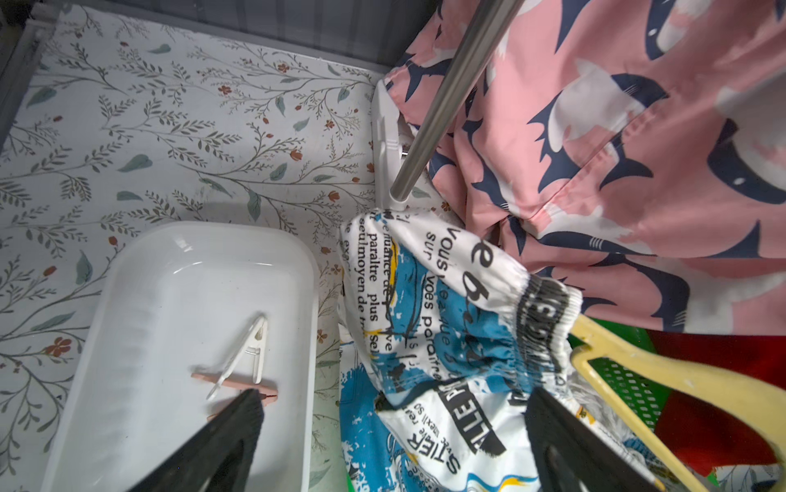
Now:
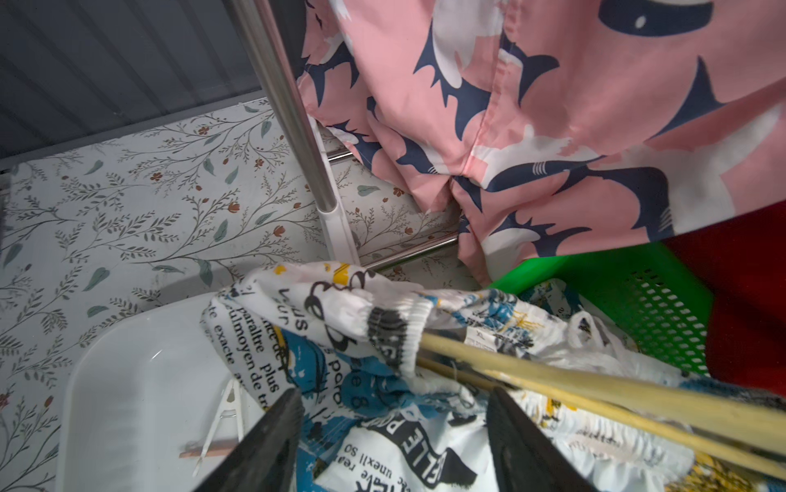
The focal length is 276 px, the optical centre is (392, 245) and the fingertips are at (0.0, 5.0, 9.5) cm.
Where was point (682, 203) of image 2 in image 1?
[697, 311]
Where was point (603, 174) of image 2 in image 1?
[637, 267]
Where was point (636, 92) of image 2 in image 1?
[702, 223]
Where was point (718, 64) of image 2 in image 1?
[769, 230]
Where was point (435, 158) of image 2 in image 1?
[509, 197]
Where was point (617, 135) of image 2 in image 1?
[673, 245]
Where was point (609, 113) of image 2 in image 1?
[675, 227]
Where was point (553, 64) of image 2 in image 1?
[647, 173]
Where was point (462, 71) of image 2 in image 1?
[565, 141]
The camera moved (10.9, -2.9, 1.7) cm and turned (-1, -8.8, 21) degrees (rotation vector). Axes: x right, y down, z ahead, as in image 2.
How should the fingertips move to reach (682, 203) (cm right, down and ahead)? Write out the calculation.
In image 1: (697, 311)
Lens distortion: small
Corrected for the turn = (697, 311) rotated by (1, 8.8, -21) degrees = (815, 173)
Disparity in x = 815 − 682 = 133 px
Pixels from centre = 815 − 392 = 423 px
Depth = (focal length × move right − pixels from centre × move ahead) ÷ disparity = (276 × 10.9 − 423 × 1.7) ÷ 133 = (3008.4 − 719.1) ÷ 133 = 2289.3 ÷ 133 = 17.2 cm
Right of the camera ≈ 18.2 cm
Down from the camera ≈ -2.5 cm
From the fingertips = (right, down, depth) − fingertips = (18.2, -2.5, 17.2) − (0.0, 5.0, 9.5) = (18.2, -7.5, 7.7) cm
Between the fingers? no
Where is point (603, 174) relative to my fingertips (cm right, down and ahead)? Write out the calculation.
In image 1: (637, 267)
Lens distortion: small
Corrected for the turn = (637, 267) rotated by (1, 8.8, -21) degrees = (714, 152)
Disparity in x = 714 − 603 = 111 px
Pixels from centre = 714 − 392 = 322 px
Depth = (focal length × move right − pixels from centre × move ahead) ÷ disparity = (276 × 10.9 − 322 × 1.7) ÷ 111 = (3008.4 − 547.4) ÷ 111 = 2461 ÷ 111 = 22.2 cm
Right of the camera ≈ 17.0 cm
Down from the camera ≈ -5.3 cm
From the fingertips = (right, down, depth) − fingertips = (17.0, -5.3, 22.2) − (0.0, 5.0, 9.5) = (17.0, -10.3, 12.7) cm
Between the fingers? no
